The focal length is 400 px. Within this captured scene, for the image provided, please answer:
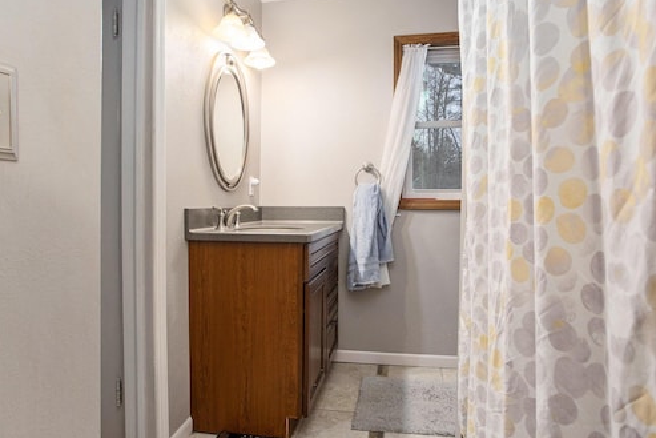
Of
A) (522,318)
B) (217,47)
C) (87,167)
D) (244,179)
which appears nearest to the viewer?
(522,318)

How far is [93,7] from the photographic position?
3.12ft

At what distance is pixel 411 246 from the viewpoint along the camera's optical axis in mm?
2676

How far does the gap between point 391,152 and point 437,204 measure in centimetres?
45

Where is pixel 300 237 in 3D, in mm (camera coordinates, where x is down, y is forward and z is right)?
(78, 1697, -120)

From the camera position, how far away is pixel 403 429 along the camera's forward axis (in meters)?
1.91

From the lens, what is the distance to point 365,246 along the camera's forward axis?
2510 mm

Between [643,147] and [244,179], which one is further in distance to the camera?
[244,179]

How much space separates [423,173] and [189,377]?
1870 millimetres

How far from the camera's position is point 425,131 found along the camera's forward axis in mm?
2700

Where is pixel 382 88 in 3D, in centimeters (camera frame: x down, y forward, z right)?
(-86, 265, 36)

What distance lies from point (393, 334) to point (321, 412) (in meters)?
0.82

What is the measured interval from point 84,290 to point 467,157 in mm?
1158

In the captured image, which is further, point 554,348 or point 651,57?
point 554,348

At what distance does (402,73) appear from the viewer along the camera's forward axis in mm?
2600

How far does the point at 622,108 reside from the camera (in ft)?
1.83

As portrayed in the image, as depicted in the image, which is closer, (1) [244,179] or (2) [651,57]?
(2) [651,57]

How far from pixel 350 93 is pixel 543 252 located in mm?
2211

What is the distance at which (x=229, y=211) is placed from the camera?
2.17 m

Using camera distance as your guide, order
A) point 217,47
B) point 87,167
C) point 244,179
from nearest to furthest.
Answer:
point 87,167 < point 217,47 < point 244,179

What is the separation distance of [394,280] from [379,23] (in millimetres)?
1703

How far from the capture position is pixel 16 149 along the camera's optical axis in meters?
0.77

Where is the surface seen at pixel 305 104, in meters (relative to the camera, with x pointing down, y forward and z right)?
(-0.78, 2.73, -0.16)
